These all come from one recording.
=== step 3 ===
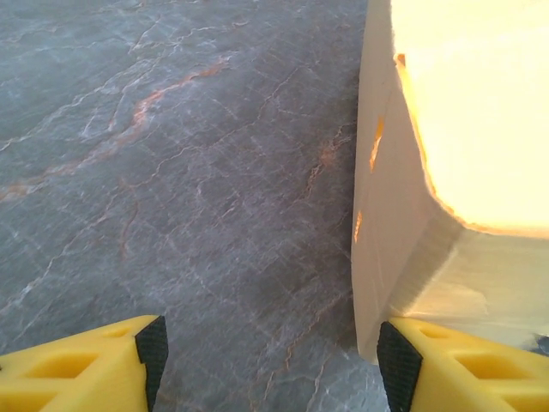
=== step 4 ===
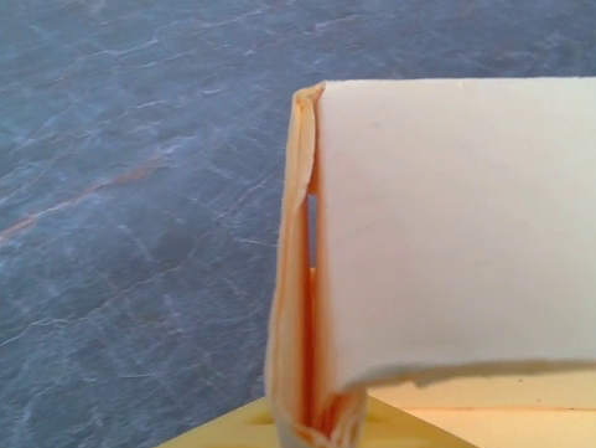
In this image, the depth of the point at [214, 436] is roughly 7.2 cm.
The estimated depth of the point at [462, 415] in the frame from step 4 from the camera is 12.8 cm.
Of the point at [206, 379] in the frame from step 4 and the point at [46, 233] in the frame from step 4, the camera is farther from the point at [46, 233] in the frame from step 4.
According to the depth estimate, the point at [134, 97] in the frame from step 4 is 23.9 cm from the camera.
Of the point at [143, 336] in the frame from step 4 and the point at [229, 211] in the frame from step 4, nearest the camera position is the point at [143, 336] in the frame from step 4.
